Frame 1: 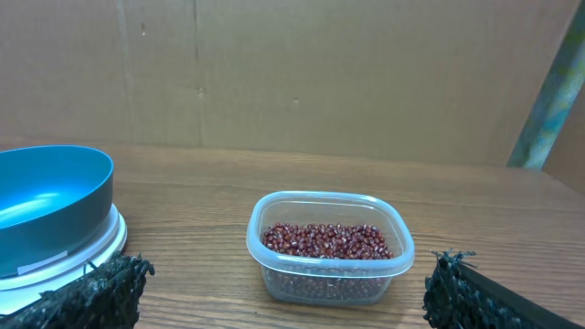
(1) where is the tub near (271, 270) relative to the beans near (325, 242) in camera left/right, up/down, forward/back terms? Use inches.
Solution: Left 2.2 inches, down 0.6 inches, back 1.8 inches.
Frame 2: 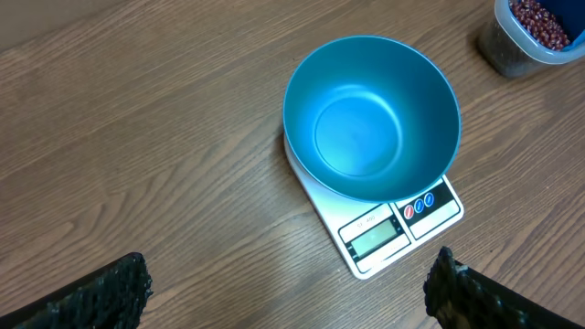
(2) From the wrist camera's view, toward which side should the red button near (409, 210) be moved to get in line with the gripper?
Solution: Left.
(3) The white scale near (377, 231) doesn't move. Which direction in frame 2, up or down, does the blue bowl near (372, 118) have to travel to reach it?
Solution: Down.
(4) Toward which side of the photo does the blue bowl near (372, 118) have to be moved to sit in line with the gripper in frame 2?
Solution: Left.
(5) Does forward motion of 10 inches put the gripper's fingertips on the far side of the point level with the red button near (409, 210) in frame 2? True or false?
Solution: True.
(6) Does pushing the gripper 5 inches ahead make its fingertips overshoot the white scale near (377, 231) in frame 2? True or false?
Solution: False.
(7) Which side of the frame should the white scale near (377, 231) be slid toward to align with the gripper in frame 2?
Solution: Left.
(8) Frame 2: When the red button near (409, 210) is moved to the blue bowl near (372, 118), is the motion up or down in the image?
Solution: Up.
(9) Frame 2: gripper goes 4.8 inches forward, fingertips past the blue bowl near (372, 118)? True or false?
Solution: False.
